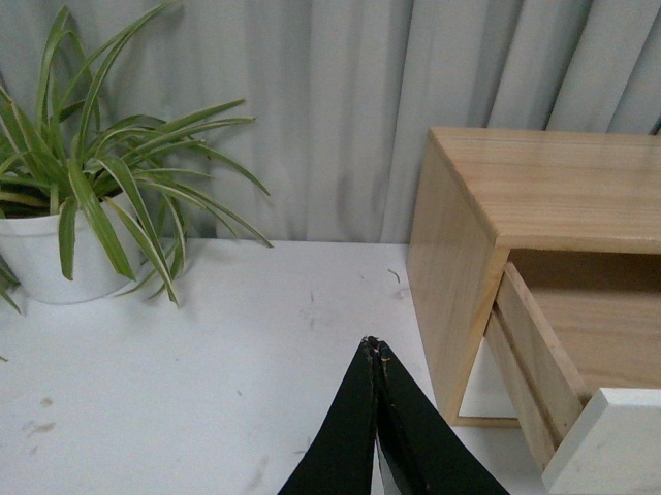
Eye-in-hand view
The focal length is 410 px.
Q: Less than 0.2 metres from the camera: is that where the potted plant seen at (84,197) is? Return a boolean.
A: false
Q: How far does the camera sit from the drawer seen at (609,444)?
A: ~0.192 metres
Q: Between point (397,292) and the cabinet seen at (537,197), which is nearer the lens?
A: the cabinet seen at (537,197)
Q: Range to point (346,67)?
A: ~0.505 metres
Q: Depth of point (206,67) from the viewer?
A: ~0.506 metres
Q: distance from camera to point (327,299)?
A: ~0.548 metres
